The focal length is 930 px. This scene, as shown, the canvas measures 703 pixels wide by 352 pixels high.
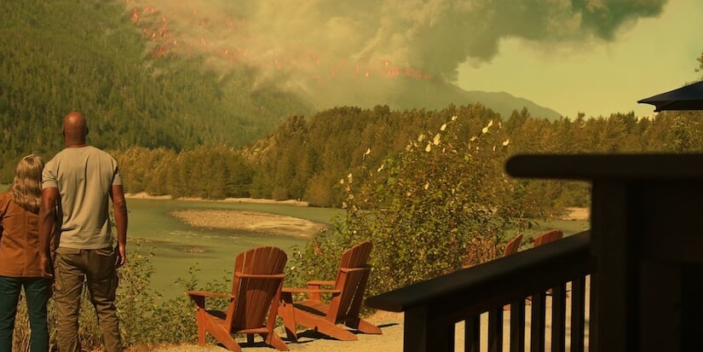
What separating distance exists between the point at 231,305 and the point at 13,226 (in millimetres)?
2397

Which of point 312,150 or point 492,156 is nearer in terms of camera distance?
point 492,156

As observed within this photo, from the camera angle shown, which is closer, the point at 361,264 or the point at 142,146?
the point at 361,264

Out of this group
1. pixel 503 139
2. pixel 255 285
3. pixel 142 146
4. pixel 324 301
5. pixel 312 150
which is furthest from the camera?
pixel 142 146

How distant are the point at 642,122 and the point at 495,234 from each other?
3169 centimetres

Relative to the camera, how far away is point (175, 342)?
9593 millimetres

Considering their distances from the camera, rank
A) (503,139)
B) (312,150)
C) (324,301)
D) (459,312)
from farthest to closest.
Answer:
1. (312,150)
2. (503,139)
3. (324,301)
4. (459,312)

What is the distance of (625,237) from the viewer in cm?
148

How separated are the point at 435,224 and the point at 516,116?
2715 centimetres

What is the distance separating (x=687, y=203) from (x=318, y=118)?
140 ft

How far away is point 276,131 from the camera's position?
47.2m

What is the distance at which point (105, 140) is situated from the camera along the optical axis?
72.3m

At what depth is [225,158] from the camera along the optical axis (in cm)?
5335

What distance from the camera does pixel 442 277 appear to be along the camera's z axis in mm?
2636

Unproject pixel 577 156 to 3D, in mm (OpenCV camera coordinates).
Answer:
(348, -30, 1439)

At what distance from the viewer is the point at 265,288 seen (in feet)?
25.9

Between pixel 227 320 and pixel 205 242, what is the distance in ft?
109

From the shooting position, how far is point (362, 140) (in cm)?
3620

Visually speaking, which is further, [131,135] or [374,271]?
[131,135]

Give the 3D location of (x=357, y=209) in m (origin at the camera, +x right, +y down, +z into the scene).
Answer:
(0.08, 0.43, 12.10)

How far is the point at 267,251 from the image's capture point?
7.73m

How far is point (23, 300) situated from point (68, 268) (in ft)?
14.2

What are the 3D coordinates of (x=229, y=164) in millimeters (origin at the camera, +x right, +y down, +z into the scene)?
(-6804, -619, 51585)
